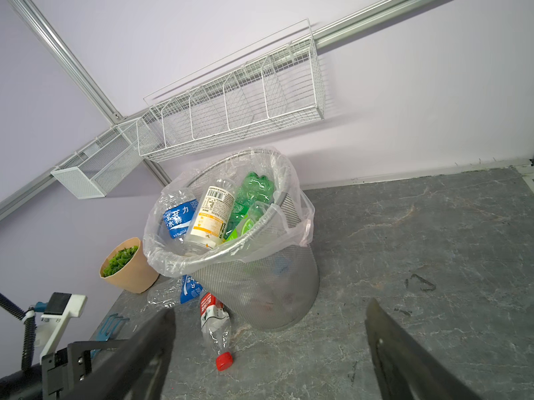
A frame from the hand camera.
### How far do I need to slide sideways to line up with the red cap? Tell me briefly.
Close to 86 mm to the left.

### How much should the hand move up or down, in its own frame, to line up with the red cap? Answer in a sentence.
You need 391 mm down.

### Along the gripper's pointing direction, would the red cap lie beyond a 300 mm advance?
no

